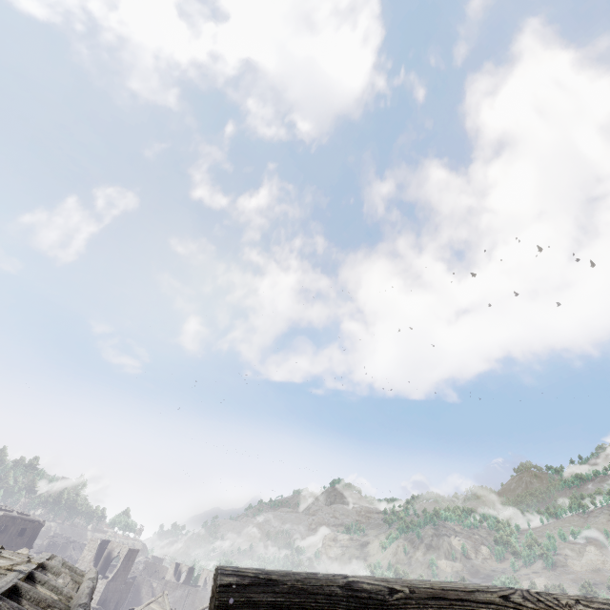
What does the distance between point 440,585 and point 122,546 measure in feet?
233

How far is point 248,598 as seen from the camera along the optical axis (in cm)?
233

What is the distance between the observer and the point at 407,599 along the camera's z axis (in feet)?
8.81

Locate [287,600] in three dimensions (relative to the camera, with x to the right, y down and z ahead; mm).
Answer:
(-139, 2325, 2396)

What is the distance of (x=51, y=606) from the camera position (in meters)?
8.74

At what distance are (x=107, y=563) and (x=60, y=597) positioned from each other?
2296 inches

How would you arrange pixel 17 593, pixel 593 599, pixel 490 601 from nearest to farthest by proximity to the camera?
pixel 490 601 → pixel 593 599 → pixel 17 593

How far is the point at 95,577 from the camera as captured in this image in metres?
12.4

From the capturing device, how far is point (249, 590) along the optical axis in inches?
93.5

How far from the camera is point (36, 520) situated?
134ft

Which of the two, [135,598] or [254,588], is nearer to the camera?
[254,588]

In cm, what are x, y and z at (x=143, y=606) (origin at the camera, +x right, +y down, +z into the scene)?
(-1756, 3279, 3316)

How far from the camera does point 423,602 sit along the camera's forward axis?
2.71 meters

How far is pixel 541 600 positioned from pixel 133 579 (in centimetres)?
9427

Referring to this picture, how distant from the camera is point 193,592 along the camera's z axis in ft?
241

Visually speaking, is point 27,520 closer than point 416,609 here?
No

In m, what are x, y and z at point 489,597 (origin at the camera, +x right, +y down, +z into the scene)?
(1.78, 2.82, 2.95)

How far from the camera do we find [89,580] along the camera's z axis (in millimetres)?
11625

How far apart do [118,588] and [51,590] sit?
55756mm

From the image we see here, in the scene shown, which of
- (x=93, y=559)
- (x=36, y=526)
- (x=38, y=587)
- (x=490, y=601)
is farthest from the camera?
(x=93, y=559)

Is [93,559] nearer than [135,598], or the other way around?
[93,559]

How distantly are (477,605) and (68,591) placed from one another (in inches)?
563

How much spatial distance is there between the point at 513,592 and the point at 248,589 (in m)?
2.74
